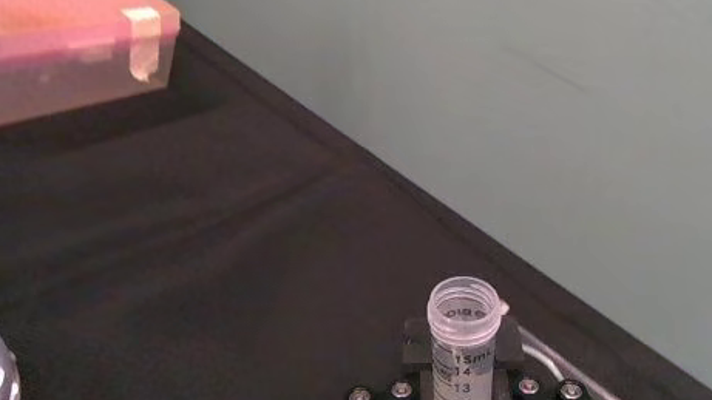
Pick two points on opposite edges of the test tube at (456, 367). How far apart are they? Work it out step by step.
Physical size ≈ 1.4 cm
Opposite edges: (433, 367), (493, 367)
Size in pixels = 493 - 433 = 60 px
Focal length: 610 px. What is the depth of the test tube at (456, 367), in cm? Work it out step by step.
Depth = focal length · physical size / size in pixels = 610 · 1.4 / 60 = 14.2 cm
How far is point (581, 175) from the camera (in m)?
0.728
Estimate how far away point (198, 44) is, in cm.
44.5
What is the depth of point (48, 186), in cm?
29.6
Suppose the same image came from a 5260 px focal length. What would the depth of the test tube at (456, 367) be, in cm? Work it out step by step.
Depth = focal length · physical size / size in pixels = 5260 · 1.4 / 60 = 122.7 cm
